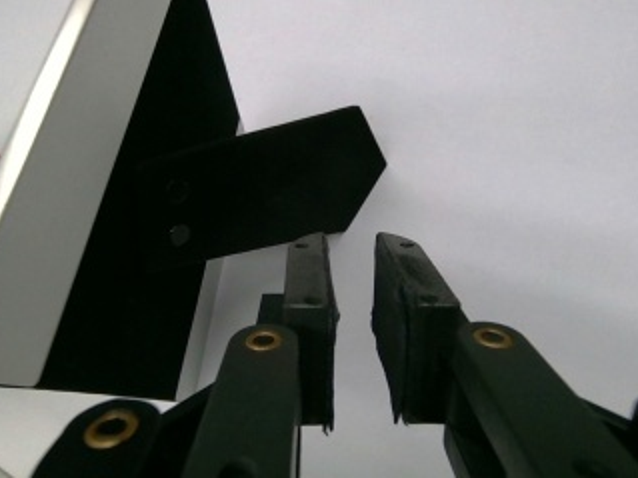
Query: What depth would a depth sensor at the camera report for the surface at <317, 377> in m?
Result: 0.077 metres
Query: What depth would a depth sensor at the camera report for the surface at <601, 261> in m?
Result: 0.199 metres
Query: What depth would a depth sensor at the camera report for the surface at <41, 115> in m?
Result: 0.093 metres
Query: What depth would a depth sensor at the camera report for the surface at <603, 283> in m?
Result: 0.195 metres
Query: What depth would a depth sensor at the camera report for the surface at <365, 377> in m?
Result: 0.204 metres
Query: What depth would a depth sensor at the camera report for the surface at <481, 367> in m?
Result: 0.063 metres
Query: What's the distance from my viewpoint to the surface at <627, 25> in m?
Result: 0.244 metres
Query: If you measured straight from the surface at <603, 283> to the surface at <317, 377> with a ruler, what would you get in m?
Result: 0.174 metres
